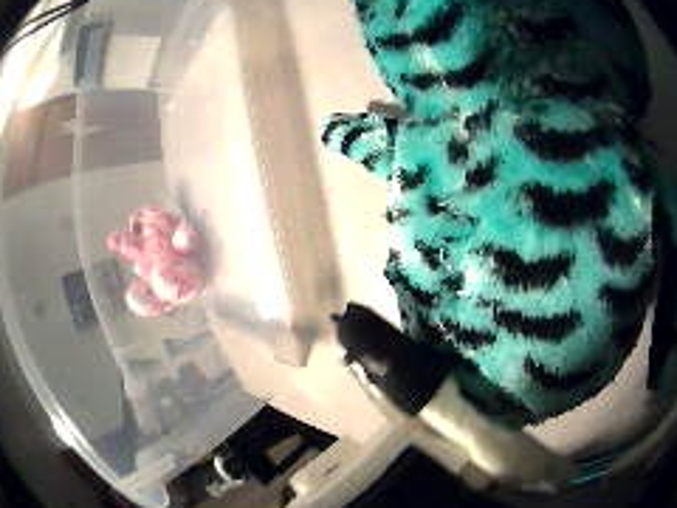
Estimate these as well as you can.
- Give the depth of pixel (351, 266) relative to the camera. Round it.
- 12 centimetres
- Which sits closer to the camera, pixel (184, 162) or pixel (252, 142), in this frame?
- Pixel (184, 162)
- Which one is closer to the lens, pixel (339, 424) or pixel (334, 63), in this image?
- Pixel (334, 63)
